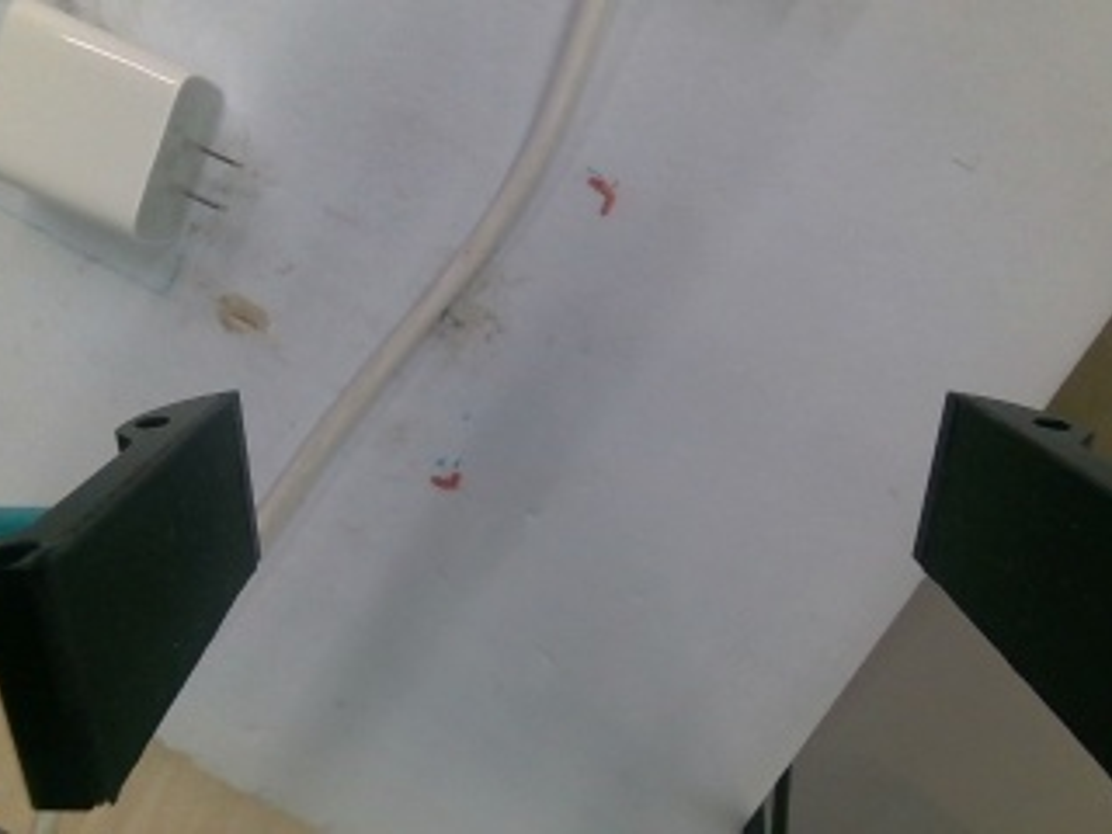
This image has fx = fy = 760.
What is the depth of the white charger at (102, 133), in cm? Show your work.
Real size ≈ 4.4 cm
Edges: (69, 206), (140, 51)
Size in the image = √((140 − 69)² + (206 − 51)²) = 170 px
Distance from the camera = focal length × real size ÷ size in the image = 760 × 4.4 ÷ 170 = 19.7 cm
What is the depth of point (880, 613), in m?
0.232
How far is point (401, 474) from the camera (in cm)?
23.2
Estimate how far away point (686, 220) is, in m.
0.216
